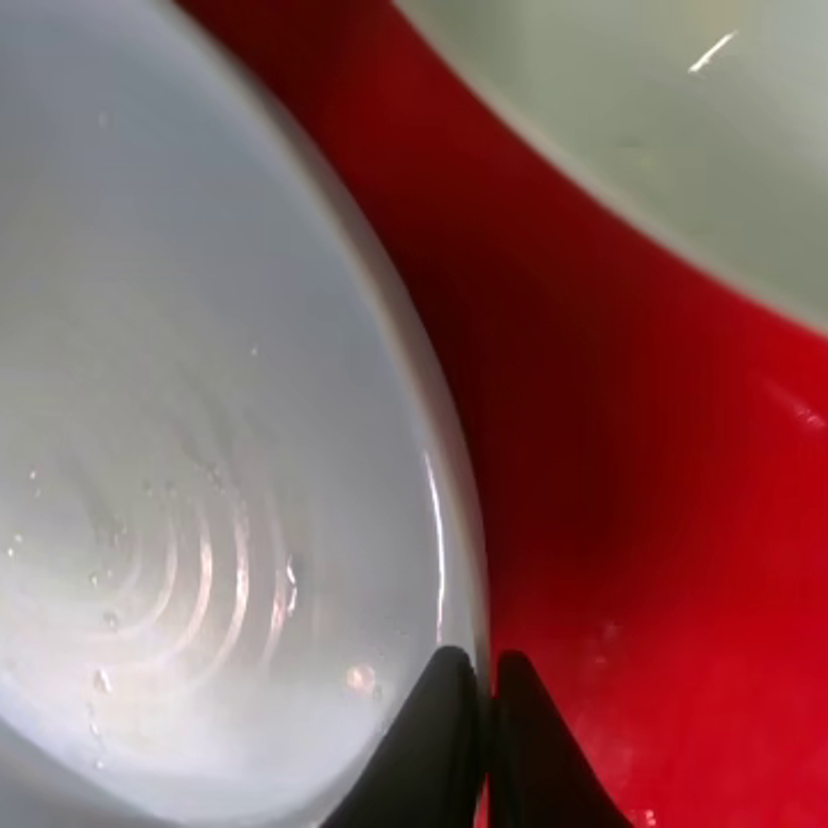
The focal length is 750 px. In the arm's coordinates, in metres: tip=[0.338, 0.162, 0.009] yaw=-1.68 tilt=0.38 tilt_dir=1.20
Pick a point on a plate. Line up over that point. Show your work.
Plate: at (95, 461)
Where the gripper would land: (516, 620)
Error right in the image ≈ -0.069 m
Error up in the image ≈ 0.017 m
Image right, in the arm's axes = (cos(yaw), sin(yaw)) = (cos(-1.68), sin(-1.68)) = (-0.109, -0.994)
Image up, in the arm's axes = (-sin(yaw), cos(yaw)) = (0.994, -0.109)
Move = error right · image right + error up · image up = -0.069 · (-0.109, -0.994) + 0.017 · (0.994, -0.109) = (0.024, 0.067) m
New position = tip + move = (0.338, 0.162) + (0.024, 0.067) = (0.362, 0.229) m
Distance to move = √(0.024² + 0.067²) = 0.071 m
Lined up before moving (within 0.02 m)? 0.071 ≥ 0.02, so no
